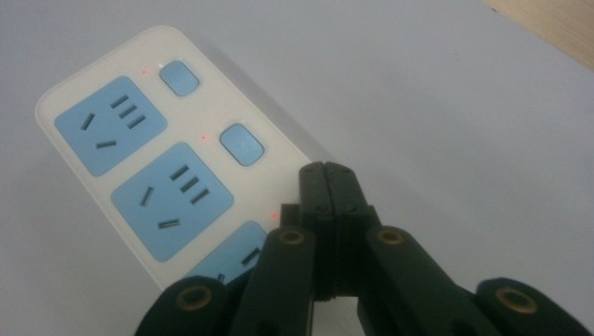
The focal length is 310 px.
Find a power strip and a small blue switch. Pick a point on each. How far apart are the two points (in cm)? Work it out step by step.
Power strip: pixel (184, 163), depth ≈ 11.7 cm
Small blue switch: pixel (178, 77), depth ≈ 13.0 cm
Gap across the image ≈ 3.8 cm
Depth gap = 13.0 - 11.7 = 1.3 cm
Total distance = √(gap across the image² + depth gap²) = √(3.8² + 1.3²) = 4.0 cm
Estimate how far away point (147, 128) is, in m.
0.12
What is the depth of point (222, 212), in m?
0.11
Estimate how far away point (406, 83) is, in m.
0.17
